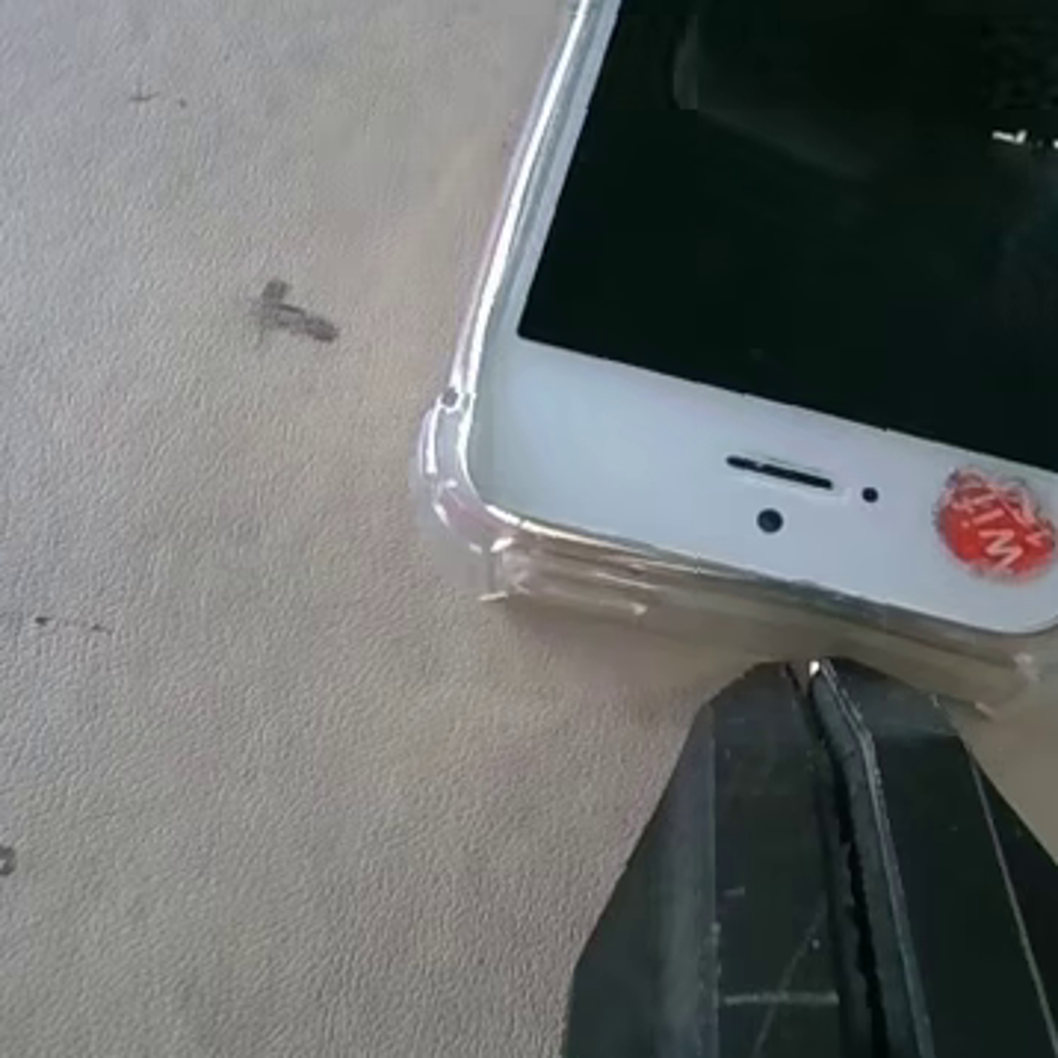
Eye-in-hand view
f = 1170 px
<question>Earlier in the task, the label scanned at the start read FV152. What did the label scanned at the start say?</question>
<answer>FV152</answer>
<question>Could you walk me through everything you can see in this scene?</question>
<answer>A white smartphone in a clear case lies face up on a beige, leather-textured surface, with its dark screen partly out of view. A red sticker with white lettering is on the white border near the earpiece slot. The dark jaws of the gripper reach in from the bottom, close to the edge of the phone case, and there are a few dark marks on the surface to the left.</answer>
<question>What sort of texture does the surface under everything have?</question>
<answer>A fine, leather-like grain</answer>
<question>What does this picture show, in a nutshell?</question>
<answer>A dark gripper is positioned at the end of a white smartphone in a clear case, lying on a beige surface.</answer>
